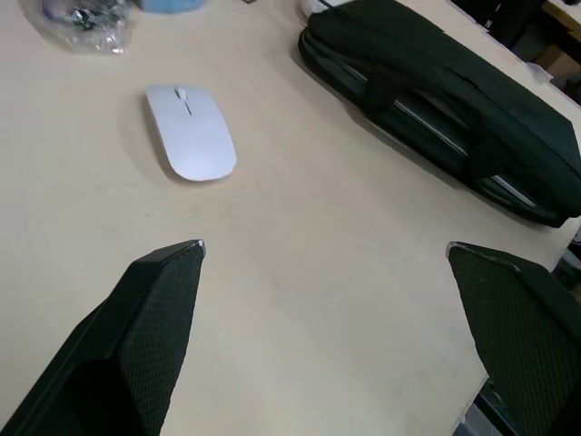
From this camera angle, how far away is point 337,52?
408mm

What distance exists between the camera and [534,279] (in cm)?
7.2

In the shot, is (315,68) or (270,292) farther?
(315,68)

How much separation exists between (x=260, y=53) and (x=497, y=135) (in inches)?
10.97

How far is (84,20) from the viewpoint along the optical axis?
0.330 metres

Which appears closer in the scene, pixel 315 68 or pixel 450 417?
pixel 450 417

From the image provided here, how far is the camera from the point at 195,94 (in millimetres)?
313

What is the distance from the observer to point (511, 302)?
2.94 inches

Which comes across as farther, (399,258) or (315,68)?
(315,68)

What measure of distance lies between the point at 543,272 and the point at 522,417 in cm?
2.9

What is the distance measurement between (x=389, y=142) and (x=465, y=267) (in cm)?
31.9

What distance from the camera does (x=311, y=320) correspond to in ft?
0.770

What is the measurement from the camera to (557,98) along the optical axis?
64.6 cm

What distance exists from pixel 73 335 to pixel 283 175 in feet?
0.838

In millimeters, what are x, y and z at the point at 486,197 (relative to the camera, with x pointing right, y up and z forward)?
(207, 20, 386)

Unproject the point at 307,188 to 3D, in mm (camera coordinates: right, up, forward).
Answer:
(11, 24, 309)

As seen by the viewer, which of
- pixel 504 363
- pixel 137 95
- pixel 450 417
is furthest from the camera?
pixel 137 95

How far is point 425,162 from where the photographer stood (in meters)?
0.390

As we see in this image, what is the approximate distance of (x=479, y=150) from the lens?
37.9cm

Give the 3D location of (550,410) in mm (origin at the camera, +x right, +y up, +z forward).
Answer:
(45, -34, 63)

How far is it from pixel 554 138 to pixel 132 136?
43.3cm

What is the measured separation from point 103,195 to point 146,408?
211mm

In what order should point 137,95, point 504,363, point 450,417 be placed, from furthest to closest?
point 137,95 > point 450,417 > point 504,363
